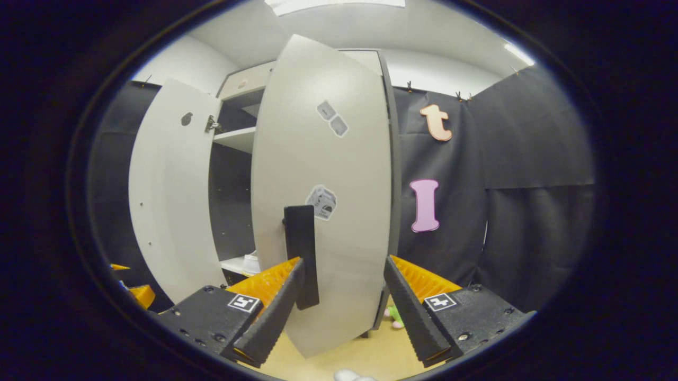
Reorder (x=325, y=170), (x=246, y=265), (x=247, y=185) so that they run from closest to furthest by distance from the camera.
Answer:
(x=325, y=170) → (x=246, y=265) → (x=247, y=185)

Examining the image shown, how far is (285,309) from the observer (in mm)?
83

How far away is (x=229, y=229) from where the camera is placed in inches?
19.28

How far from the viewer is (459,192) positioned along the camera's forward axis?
0.792 meters

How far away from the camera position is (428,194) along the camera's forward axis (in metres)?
0.835

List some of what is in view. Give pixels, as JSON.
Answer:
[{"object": "black handle", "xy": [301, 248]}]

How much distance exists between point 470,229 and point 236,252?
3.913 feet

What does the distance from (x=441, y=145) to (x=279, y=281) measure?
1026 mm

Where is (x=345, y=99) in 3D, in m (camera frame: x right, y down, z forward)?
(0.012, -0.213, 0.287)

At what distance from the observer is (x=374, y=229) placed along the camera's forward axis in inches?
12.34

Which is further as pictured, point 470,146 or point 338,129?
point 470,146

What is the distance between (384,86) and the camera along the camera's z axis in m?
0.312

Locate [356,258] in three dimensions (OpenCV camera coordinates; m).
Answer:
(0.031, 0.139, 0.303)

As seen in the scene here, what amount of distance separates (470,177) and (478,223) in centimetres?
32.0

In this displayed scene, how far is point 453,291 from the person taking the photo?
0.066 metres

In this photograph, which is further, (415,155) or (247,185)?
(415,155)

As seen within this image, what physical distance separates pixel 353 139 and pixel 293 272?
26.2cm

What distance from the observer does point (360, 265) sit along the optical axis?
308 millimetres
